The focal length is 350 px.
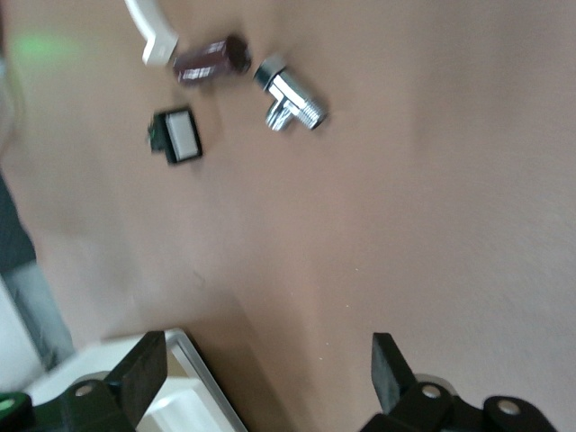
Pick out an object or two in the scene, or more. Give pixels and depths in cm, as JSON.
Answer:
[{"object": "chrome fitting", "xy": [290, 94], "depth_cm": 24.7}]

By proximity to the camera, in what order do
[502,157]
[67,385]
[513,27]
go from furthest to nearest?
[67,385]
[502,157]
[513,27]

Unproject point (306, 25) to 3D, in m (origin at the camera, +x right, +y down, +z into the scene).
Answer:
(0.011, -0.136, 0.242)

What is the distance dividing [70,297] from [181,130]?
56.6 centimetres

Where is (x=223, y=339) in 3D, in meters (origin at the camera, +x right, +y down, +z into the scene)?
(-0.088, 0.157, 0.456)

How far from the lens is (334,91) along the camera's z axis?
0.249 metres

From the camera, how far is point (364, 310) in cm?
31.2

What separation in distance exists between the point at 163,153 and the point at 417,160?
26.6cm

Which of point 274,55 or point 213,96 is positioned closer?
point 274,55

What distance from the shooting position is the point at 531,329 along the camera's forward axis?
239mm

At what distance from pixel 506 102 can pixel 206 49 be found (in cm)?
20.7

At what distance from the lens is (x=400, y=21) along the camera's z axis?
0.210m

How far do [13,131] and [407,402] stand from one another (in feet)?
2.254

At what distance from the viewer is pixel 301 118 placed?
251mm

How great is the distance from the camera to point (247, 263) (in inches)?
14.61

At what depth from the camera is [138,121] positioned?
14.90 inches

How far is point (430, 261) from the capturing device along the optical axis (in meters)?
0.260

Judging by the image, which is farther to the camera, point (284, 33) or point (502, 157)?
point (284, 33)
